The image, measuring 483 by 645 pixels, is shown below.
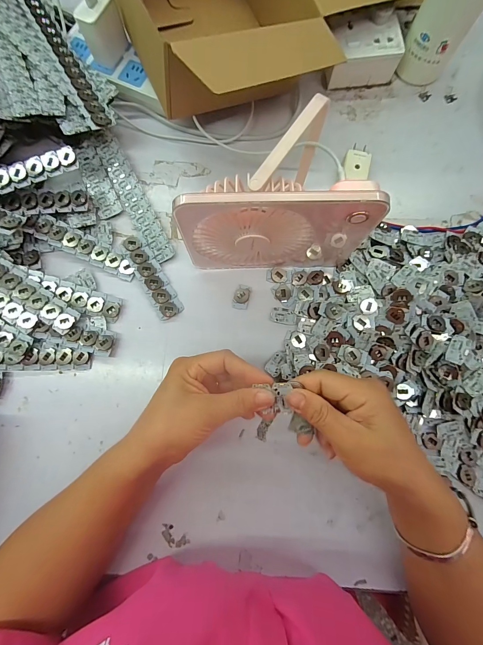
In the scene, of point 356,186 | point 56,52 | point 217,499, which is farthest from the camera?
point 56,52

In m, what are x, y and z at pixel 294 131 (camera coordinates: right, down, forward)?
(0.042, -0.151, 0.229)

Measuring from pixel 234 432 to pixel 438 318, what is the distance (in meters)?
0.255

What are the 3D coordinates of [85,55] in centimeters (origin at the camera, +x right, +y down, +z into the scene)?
(-20.0, -34.1, 36.8)

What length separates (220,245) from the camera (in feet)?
0.965

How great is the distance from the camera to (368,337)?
12.43 inches

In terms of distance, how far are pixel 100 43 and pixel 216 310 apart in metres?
0.346

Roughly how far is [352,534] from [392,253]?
31.2cm

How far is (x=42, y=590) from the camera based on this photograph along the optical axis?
22.3cm

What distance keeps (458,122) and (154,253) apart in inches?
17.29

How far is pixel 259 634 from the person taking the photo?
0.577 feet

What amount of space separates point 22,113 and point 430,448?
57.7 cm

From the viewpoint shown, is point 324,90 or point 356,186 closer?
point 356,186

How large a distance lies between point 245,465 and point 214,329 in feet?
0.507

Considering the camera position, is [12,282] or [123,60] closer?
[12,282]

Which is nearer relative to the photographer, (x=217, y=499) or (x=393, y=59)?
(x=217, y=499)

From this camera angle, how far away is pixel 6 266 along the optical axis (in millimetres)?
315

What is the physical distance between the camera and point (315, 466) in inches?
12.16

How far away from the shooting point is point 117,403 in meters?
0.322

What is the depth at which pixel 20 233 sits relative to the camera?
337 mm

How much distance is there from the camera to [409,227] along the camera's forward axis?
0.355m

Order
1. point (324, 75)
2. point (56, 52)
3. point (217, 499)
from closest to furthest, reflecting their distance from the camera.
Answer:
point (217, 499) < point (56, 52) < point (324, 75)

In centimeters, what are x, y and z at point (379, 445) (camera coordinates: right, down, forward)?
(10.2, 9.2, 21.4)
